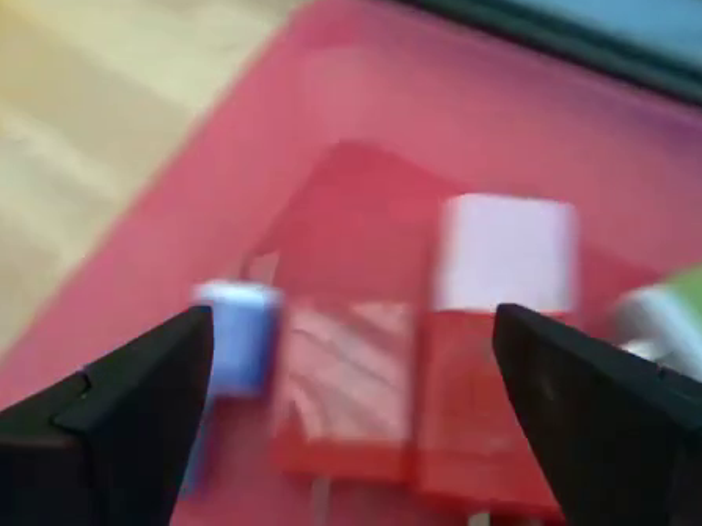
Based on the wrist camera, what up or down move of the end effector aligns it with the red tray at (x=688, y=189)? Answer in mm. Tell me briefly.
Answer:
Roughly 15 mm up.
What is the remaining forward travel for the fingers to reach the red tray? Answer in mm. Tell me briefly.
Answer:
Roughly 61 mm.
Align with the red tray: left or right? Tell me briefly.
Answer:
right
